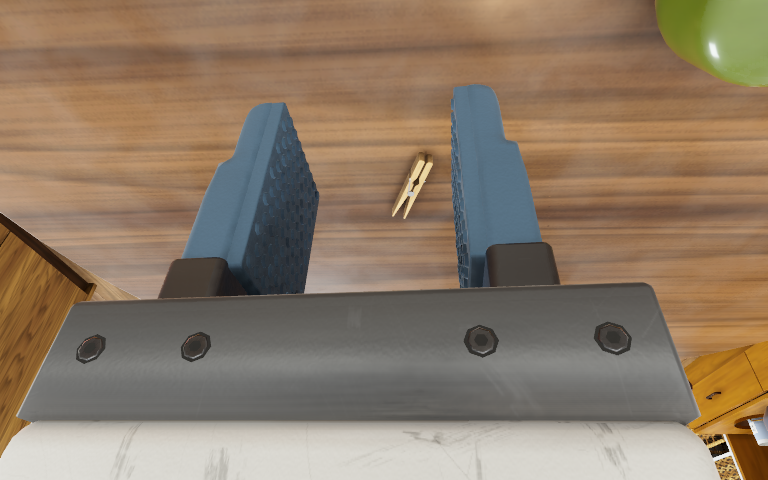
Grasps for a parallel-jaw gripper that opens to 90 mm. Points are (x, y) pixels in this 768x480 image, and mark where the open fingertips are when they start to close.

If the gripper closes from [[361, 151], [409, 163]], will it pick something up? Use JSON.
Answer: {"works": false, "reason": "misses"}

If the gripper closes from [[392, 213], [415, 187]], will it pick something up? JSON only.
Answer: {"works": false, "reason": "finger_hits_object"}

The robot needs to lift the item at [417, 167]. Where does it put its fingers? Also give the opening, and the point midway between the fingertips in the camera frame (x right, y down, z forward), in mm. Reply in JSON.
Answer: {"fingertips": [[391, 179], [430, 188]], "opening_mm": 35, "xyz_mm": [23, -47, 374]}

